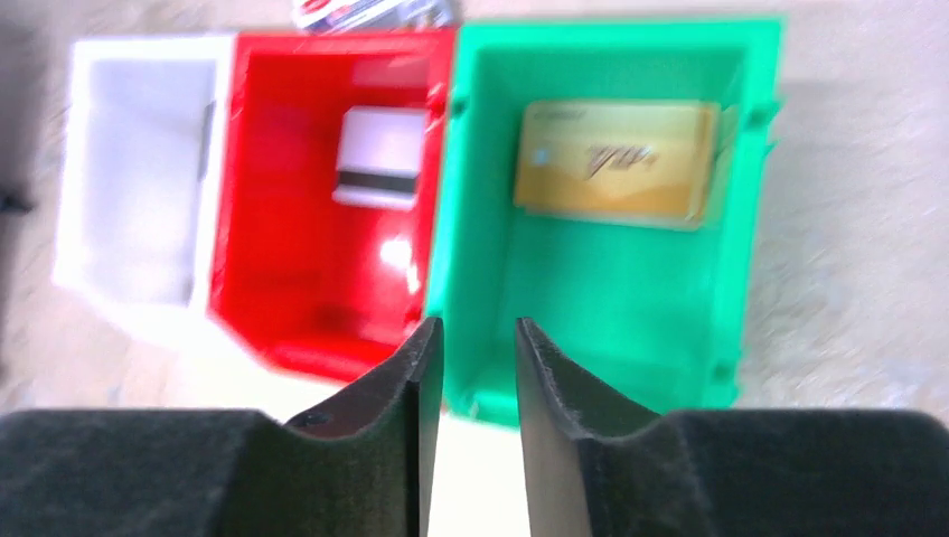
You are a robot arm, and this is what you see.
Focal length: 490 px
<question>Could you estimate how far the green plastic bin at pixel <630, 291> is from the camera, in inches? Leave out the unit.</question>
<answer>9.9</answer>
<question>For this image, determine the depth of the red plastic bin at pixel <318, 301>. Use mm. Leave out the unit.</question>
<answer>306</answer>
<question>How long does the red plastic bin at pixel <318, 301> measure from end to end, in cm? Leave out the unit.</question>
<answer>17.3</answer>
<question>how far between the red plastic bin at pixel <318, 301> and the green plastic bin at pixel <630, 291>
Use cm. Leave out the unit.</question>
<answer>18.8</answer>
